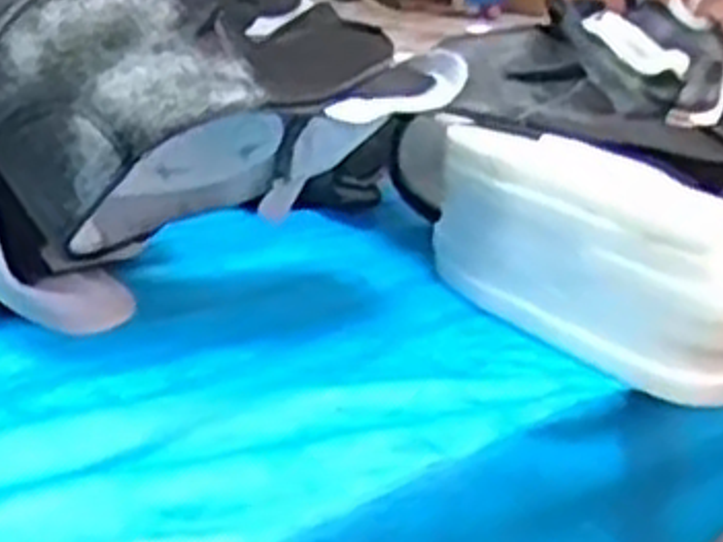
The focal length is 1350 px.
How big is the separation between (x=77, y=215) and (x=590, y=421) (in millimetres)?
314

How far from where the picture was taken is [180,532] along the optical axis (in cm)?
57.7

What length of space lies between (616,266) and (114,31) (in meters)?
0.325

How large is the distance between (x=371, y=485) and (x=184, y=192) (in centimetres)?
29.8

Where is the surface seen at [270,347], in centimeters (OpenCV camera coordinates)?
(-5.6, 4.7, 81.7)

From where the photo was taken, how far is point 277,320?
872 millimetres

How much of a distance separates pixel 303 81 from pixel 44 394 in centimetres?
24.8

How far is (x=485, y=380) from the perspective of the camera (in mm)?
786

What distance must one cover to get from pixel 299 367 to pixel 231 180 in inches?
6.11

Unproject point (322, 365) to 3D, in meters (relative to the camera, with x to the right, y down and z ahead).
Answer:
(-0.024, 0.056, 0.794)

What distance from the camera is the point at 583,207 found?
32.35 inches

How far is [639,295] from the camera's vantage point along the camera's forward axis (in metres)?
0.810

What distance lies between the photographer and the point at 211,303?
34.74 inches

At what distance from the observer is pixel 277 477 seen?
0.634 metres

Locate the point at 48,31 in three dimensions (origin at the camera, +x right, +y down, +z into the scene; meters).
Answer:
(-0.167, -0.126, 0.712)

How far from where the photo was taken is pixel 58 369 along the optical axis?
73.2 cm

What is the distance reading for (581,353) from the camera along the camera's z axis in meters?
0.847
